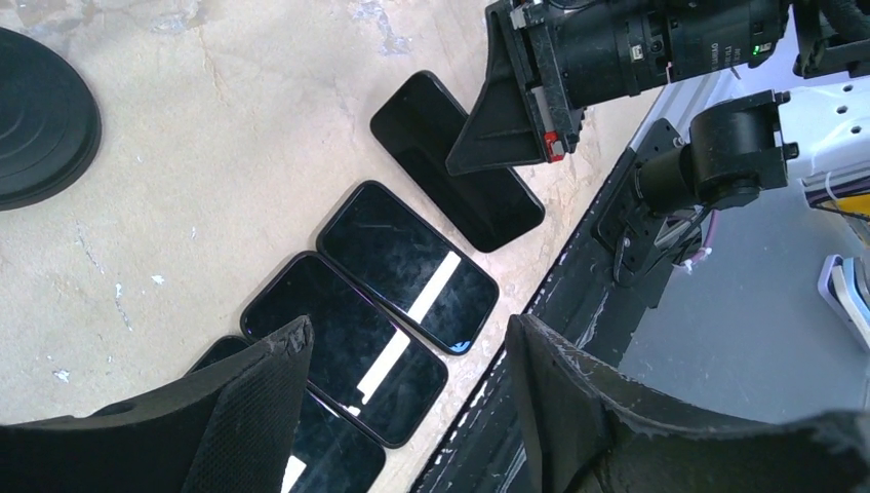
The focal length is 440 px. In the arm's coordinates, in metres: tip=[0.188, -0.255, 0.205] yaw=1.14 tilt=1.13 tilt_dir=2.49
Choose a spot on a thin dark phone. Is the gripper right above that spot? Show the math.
Thin dark phone: at (337, 459)
Going straight down, the gripper lands at: (318, 345)
Offset right in the image ≈ 0.016 m
Offset up in the image ≈ -0.076 m
Image right, in the arm's axes = (cos(yaw), sin(yaw)) = (cos(1.14), sin(1.14)) = (0.418, 0.909)
Image up, in the arm's axes = (-sin(yaw), cos(yaw)) = (-0.909, 0.418)
Move = offset right · image right + offset up · image up = 0.016 · (0.418, 0.909) + (-0.076) · (-0.909, 0.418) = (0.076, -0.017) m
New position = tip + move = (0.188, -0.255) + (0.076, -0.017) = (0.264, -0.272) m
Length of the move = √(0.076² + (-0.017)²) = 0.078 m
Lined up (within 0.02 m)? 0.078 ≥ 0.02, so no
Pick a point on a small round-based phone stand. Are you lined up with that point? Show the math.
Small round-based phone stand: at (49, 113)
Going straight down, the gripper lands at: (318, 345)
Offset right in the image ≈ -0.170 m
Offset up in the image ≈ 0.131 m
Image right, in the arm's axes = (cos(yaw), sin(yaw)) = (cos(1.14), sin(1.14)) = (0.418, 0.909)
Image up, in the arm's axes = (-sin(yaw), cos(yaw)) = (-0.909, 0.418)
Move = offset right · image right + offset up · image up = -0.170 · (0.418, 0.909) + 0.131 · (-0.909, 0.418) = (-0.190, -0.100) m
New position = tip + move = (0.188, -0.255) + (-0.190, -0.100) = (-0.002, -0.355) m
Length of the move = √((-0.190)² + (-0.100)²) = 0.215 m
Lined up (within 0.02 m)? 0.215 ≥ 0.02, so no
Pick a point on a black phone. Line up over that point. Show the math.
Black phone: at (487, 202)
Going straight down, the gripper lands at: (318, 345)
Offset right in the image ≈ 0.123 m
Offset up in the image ≈ 0.116 m
Image right, in the arm's axes = (cos(yaw), sin(yaw)) = (cos(1.14), sin(1.14)) = (0.418, 0.909)
Image up, in the arm's axes = (-sin(yaw), cos(yaw)) = (-0.909, 0.418)
Move = offset right · image right + offset up · image up = 0.123 · (0.418, 0.909) + 0.116 · (-0.909, 0.418) = (-0.054, 0.160) m
New position = tip + move = (0.188, -0.255) + (-0.054, 0.160) = (0.134, -0.095) m
Length of the move = √((-0.054)² + 0.160²) = 0.169 m
Lined up before moving (within 0.02 m)? 0.169 ≥ 0.02, so no
